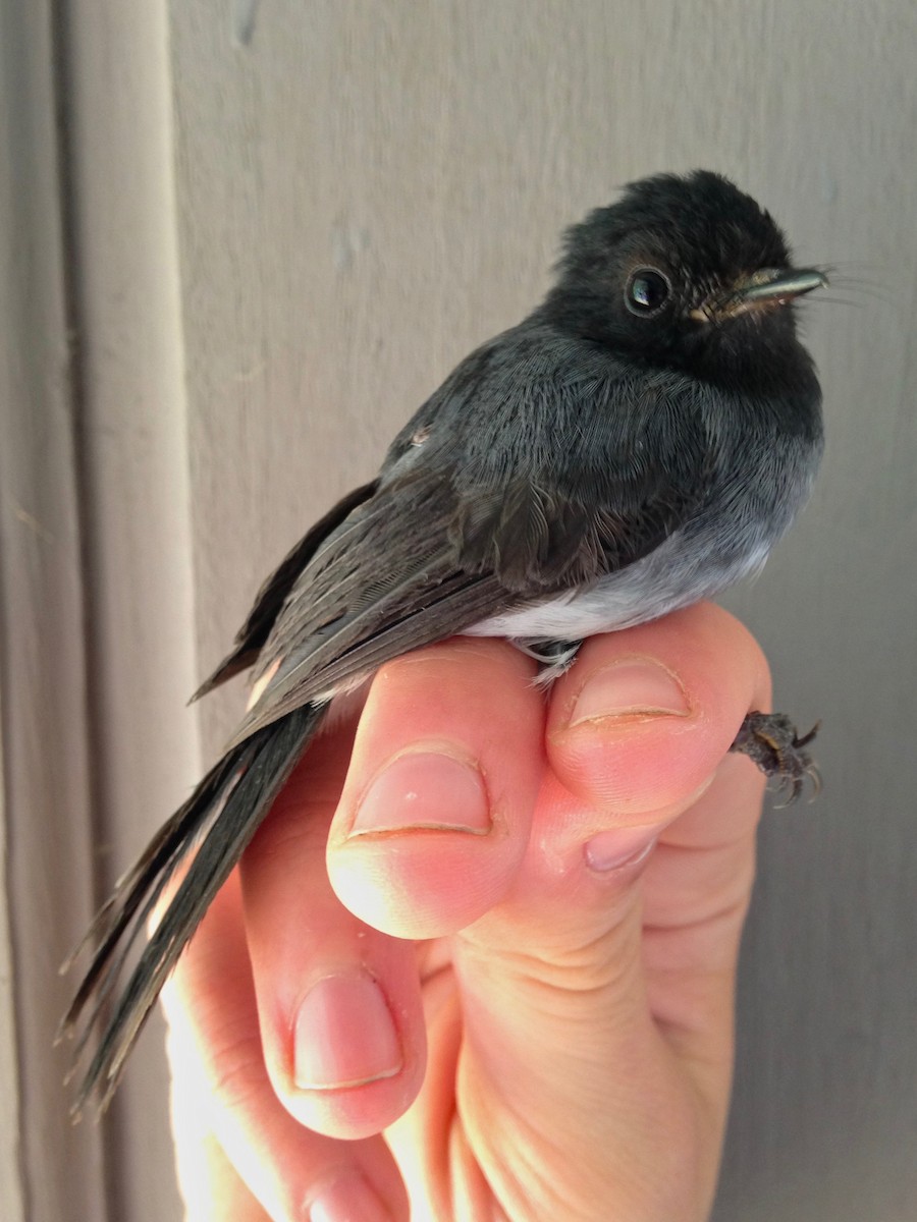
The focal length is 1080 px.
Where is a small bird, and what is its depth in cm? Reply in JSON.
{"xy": [516, 530], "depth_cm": 12.0}
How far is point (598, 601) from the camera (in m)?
0.123
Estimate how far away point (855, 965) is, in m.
0.178
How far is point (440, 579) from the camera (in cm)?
12.2
